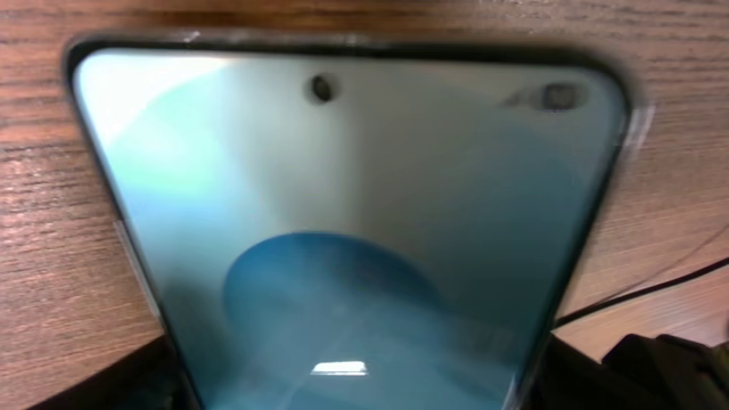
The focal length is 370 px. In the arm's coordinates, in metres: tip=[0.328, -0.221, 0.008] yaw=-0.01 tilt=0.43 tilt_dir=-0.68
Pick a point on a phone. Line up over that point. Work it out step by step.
Phone: at (317, 300)
Going straight down, the gripper lands at: (361, 336)
Offset right in the image ≈ -0.010 m
Offset up in the image ≈ 0.026 m
Image right, in the arm's axes = (cos(yaw), sin(yaw)) = (cos(-0.01), sin(-0.01)) = (1.000, -0.010)
Image up, in the arm's axes = (-sin(yaw), cos(yaw)) = (0.010, 1.000)
Move = offset right × image right + offset up × image up = -0.010 × (1.000, -0.010) + 0.026 × (0.010, 1.000) = (-0.010, 0.026) m
New position = tip + move = (0.328, -0.221) + (-0.010, 0.026) = (0.318, -0.195) m
Distance to move = √((-0.010)² + 0.026²) = 0.028 m
Lined up already (within 0.02 m)? 0.028 ≥ 0.02, so no
